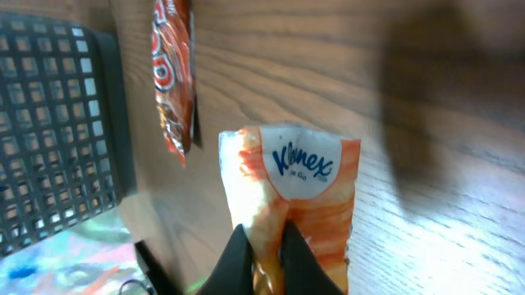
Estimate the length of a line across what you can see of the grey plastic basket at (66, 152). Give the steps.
Actual span ~ 34.3 cm
Edge pixels: (67, 22), (67, 226)
Span in the image = 226 - 22 = 204 px
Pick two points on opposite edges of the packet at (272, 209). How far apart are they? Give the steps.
Actual span ~ 4.3 cm
Edge pixels: (230, 209), (352, 209)
Span in the image = 352 - 230 = 122 px
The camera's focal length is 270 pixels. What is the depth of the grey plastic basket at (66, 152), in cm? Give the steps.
Distance from the camera = focal length * actual span / span in the image = 270 * 34.3 / 204 = 45.4 cm
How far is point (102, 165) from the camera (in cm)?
48.2
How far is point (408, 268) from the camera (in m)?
0.135
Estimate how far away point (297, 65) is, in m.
0.161
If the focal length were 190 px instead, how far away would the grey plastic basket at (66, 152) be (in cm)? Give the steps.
Distance from the camera = focal length * actual span / span in the image = 190 * 34.3 / 204 = 31.9 cm
